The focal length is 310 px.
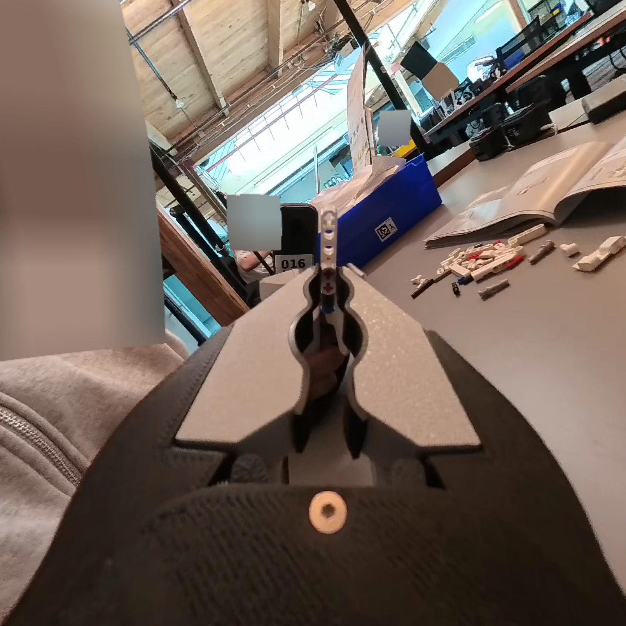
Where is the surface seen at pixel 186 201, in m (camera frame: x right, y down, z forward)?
(-0.295, -0.266, 0.738)

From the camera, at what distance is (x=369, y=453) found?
7.6 centimetres

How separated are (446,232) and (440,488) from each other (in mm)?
407

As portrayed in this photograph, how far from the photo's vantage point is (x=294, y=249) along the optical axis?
1.015ft

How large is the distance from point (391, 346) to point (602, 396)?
0.123m

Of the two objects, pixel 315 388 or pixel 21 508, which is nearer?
pixel 21 508

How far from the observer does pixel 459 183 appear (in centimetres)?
65.0

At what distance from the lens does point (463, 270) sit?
30.3 centimetres

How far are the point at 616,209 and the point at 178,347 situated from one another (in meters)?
0.419

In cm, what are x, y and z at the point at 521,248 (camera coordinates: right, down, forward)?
(18.5, -5.9, 26.5)

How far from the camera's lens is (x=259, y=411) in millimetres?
72

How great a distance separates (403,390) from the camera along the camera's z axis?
0.246 ft

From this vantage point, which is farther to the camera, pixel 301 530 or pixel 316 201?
pixel 316 201

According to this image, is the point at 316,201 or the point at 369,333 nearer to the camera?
the point at 369,333

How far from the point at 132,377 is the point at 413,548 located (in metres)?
0.270

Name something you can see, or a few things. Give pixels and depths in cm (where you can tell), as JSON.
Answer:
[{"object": "blue bin", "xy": [385, 221], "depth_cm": 58.1}, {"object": "open instruction booklet", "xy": [562, 189]}, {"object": "white lego beam", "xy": [328, 242], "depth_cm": 14.2}]

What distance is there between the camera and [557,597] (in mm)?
42

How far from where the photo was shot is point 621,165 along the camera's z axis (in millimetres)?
228
